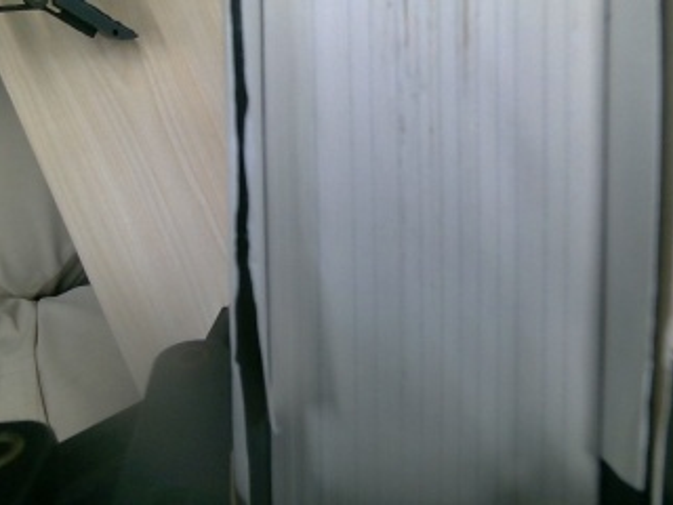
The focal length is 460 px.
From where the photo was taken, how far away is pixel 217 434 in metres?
0.060

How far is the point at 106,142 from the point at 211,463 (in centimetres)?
26.5

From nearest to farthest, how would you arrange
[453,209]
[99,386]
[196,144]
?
[453,209]
[196,144]
[99,386]

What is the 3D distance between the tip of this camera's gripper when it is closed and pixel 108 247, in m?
0.220

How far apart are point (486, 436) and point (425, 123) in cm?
4.3

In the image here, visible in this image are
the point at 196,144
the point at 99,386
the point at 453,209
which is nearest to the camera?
the point at 453,209

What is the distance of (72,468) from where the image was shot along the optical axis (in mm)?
61

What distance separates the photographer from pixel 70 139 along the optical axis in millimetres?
274

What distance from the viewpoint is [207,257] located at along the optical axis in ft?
0.886

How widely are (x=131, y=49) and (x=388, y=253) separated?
27.0 centimetres

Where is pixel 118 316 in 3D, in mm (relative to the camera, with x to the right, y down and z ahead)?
(-131, 39, 277)

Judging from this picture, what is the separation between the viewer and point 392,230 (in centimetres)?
6.2

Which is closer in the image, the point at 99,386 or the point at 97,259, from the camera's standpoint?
the point at 97,259

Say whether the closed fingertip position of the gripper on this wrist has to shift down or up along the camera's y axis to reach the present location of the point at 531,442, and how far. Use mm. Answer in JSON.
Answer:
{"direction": "down", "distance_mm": 20}

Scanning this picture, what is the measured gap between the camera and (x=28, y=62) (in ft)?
0.899

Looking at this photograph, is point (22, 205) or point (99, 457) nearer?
point (99, 457)

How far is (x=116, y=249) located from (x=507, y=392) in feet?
0.867

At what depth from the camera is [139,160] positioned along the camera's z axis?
0.889ft

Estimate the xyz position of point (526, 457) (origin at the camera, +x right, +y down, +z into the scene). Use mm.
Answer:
(26, 28, 62)

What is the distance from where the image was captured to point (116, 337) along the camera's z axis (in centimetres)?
27.8

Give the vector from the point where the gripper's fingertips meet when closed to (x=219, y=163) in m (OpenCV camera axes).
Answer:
(-0.078, -0.058, 0.155)

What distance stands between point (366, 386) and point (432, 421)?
10 millimetres

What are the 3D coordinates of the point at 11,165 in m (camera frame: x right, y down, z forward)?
(-0.273, -0.074, 0.385)

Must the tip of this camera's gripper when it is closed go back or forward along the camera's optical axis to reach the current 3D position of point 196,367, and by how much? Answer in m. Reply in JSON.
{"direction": "back", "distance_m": 0.039}

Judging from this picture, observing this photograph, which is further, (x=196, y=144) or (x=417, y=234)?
(x=196, y=144)

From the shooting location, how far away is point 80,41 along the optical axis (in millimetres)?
270
